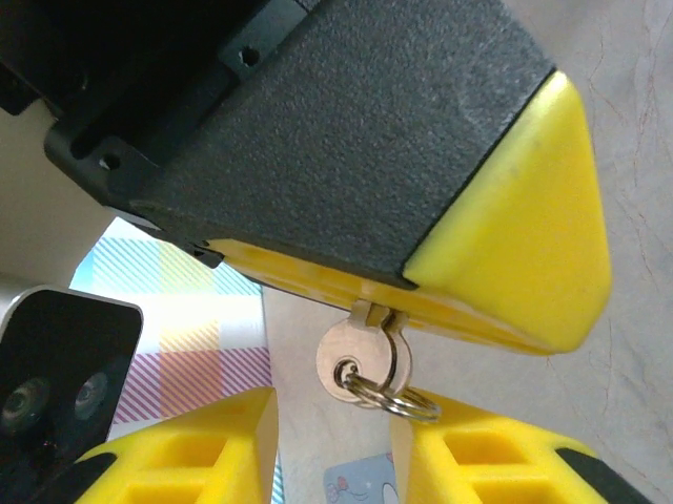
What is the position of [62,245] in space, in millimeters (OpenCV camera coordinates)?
(-60, -2, 91)

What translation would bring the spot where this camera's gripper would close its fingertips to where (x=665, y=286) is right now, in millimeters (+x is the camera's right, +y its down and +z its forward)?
(194, -16, 145)

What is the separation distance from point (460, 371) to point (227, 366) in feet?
1.291

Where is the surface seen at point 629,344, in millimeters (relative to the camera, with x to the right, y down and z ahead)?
(183, 56, 250)

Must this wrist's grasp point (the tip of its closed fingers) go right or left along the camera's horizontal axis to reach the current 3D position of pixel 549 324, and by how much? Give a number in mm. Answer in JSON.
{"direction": "right", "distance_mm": 31}

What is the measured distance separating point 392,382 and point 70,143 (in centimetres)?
6.2

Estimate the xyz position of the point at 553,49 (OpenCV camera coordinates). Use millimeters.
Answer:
(166, -152, 304)

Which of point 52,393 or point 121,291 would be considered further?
point 121,291

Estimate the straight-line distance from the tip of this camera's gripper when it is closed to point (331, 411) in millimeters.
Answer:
442

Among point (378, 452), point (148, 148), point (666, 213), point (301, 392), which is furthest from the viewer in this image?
point (301, 392)

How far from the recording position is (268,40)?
0.062 metres

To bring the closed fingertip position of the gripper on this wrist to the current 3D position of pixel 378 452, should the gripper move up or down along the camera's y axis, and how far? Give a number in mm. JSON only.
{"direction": "down", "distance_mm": 174}

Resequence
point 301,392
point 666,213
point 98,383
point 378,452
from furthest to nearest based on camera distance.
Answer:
point 301,392 > point 378,452 > point 666,213 > point 98,383

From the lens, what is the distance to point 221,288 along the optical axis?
676 mm

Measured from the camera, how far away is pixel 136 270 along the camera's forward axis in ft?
2.038

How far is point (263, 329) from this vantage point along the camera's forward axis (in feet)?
2.245

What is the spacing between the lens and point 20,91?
6.2 centimetres

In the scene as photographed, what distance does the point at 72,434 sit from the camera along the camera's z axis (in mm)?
82

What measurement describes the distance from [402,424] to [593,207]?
5.2 cm

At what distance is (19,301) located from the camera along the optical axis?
0.065 meters

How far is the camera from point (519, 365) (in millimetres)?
308

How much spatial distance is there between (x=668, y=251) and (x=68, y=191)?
294 millimetres

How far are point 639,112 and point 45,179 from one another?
31.3cm

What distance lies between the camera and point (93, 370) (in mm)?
84

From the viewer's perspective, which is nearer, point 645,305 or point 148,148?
point 148,148

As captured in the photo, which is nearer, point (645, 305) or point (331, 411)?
point (645, 305)

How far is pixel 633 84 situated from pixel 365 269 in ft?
0.991
